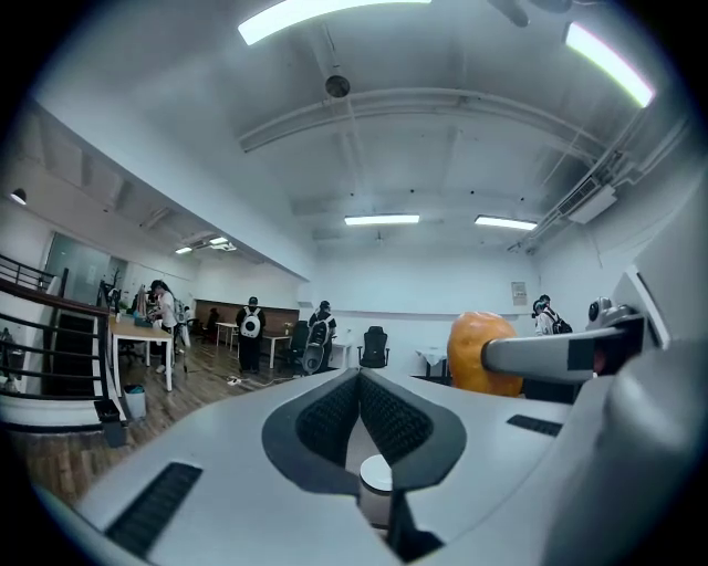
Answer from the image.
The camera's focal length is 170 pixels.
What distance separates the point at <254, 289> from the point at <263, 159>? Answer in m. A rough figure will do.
About 3.8 m.
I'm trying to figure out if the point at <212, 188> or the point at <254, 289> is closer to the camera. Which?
The point at <212, 188>.
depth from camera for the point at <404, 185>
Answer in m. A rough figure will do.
About 2.6 m.
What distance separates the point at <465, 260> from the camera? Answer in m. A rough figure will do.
About 3.5 m.
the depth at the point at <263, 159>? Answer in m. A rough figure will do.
About 2.1 m.
